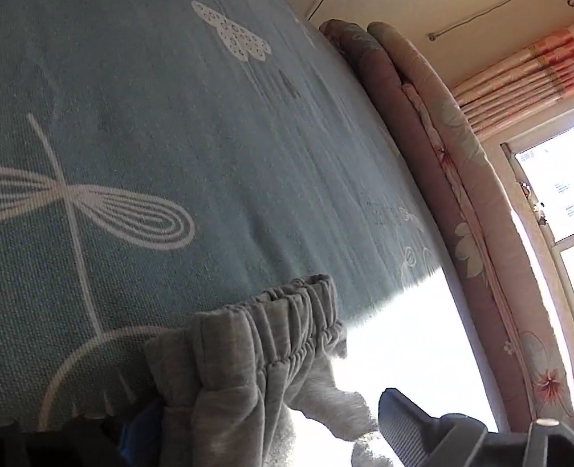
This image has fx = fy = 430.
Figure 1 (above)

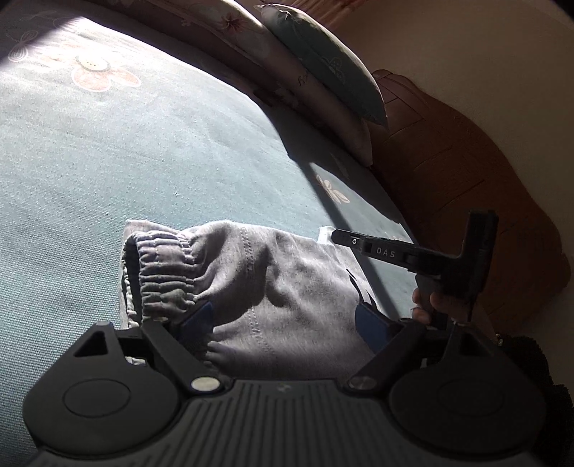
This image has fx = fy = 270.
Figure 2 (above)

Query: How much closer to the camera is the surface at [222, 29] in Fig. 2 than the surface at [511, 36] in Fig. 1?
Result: 1548 millimetres
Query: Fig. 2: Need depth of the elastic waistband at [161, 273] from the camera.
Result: 123 millimetres
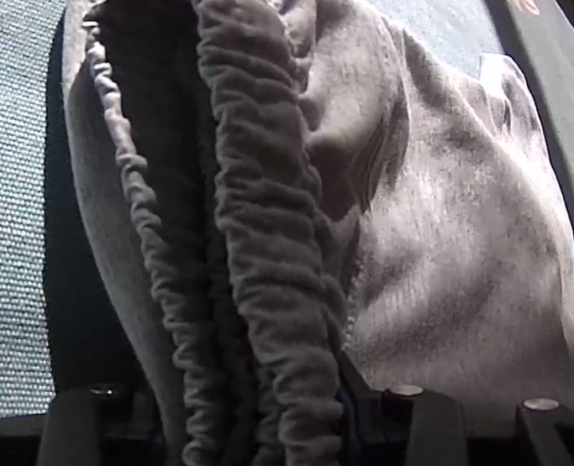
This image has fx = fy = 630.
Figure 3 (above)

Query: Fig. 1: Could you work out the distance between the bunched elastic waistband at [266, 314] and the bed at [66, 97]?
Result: 135 millimetres
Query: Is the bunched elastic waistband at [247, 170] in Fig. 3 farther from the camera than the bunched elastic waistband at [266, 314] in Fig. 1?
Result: no
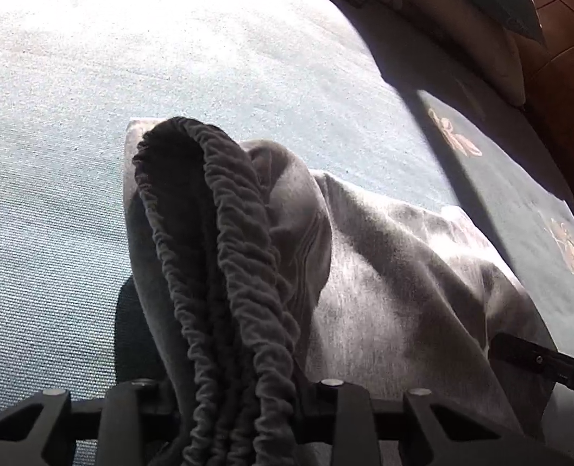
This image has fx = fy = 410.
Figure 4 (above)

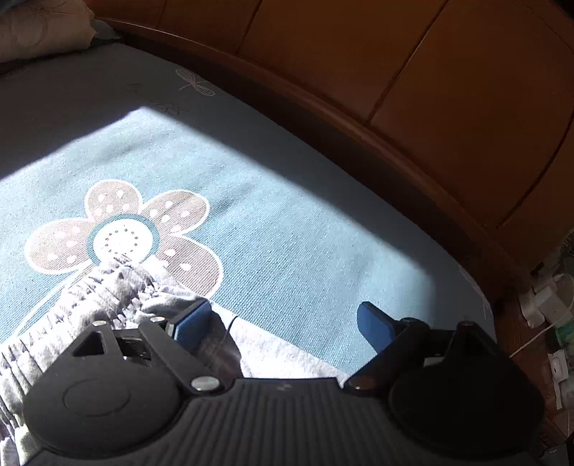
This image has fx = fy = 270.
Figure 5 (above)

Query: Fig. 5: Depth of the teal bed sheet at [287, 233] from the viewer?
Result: 256 millimetres
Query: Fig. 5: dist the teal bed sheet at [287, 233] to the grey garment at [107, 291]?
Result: 172 millimetres
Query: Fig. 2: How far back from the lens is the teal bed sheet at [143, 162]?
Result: 222 millimetres
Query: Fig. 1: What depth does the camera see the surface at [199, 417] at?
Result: 121 millimetres
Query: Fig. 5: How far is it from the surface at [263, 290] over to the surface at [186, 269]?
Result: 60 millimetres
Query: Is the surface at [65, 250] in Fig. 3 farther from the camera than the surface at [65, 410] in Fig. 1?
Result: yes
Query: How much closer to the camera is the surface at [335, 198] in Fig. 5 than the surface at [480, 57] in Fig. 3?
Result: 58 millimetres
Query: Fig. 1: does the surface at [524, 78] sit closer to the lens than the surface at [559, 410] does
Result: no
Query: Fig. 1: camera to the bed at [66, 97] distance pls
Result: 172 millimetres
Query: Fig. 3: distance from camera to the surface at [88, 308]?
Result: 138 millimetres
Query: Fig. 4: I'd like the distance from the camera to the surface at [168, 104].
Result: 244 millimetres
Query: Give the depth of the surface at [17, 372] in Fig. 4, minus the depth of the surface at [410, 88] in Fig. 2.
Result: -1257 millimetres
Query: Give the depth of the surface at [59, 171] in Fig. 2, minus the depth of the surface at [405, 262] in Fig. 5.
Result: -161 millimetres
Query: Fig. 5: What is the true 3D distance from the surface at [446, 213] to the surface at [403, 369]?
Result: 360 millimetres
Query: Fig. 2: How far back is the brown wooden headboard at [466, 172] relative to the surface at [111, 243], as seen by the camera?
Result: 881 millimetres
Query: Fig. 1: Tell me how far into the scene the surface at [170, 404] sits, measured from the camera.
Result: 127 millimetres
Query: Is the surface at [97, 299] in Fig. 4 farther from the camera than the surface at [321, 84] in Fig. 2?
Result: no
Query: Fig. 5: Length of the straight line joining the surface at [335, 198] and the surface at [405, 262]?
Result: 119 millimetres
